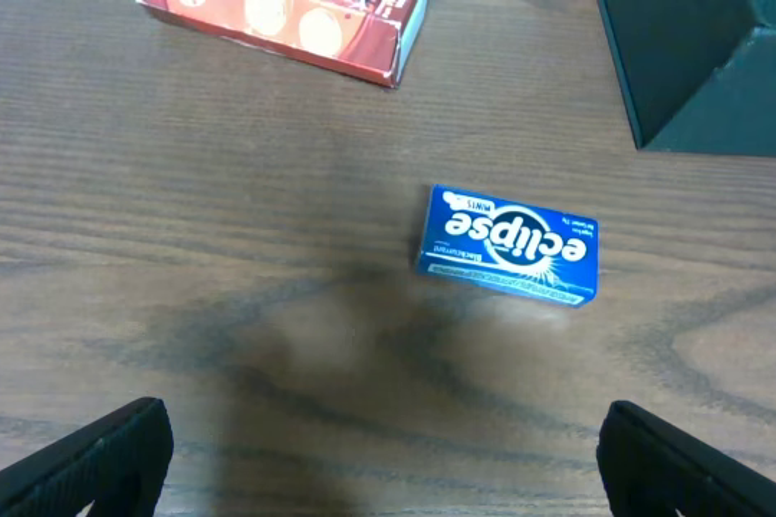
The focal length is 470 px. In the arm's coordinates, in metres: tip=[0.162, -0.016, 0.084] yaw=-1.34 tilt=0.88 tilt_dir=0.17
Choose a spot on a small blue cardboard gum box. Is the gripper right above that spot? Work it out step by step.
Small blue cardboard gum box: pixel (507, 246)
Spot straight below the gripper: (358, 445)
Gap right in the image ~ 0.061 m
Gap up in the image ~ 0.078 m
Image right, in the arm's axes = (cos(yaw), sin(yaw)) = (cos(-1.34), sin(-1.34)) = (0.229, -0.973)
Image up, in the arm's axes = (-sin(yaw), cos(yaw)) = (0.973, 0.229)
Move = gap right * image right + gap up * image up = 0.061 * (0.229, -0.973) + 0.078 * (0.973, 0.229) = (0.090, -0.041) m
Target = tip + move = (0.162, -0.016) + (0.090, -0.041) = (0.252, -0.057) m
Distance to move = sqrt(0.090**2 + (-0.041)**2) = 0.099 m
Lined up (within 0.02 m)? 0.099 >= 0.02, so no
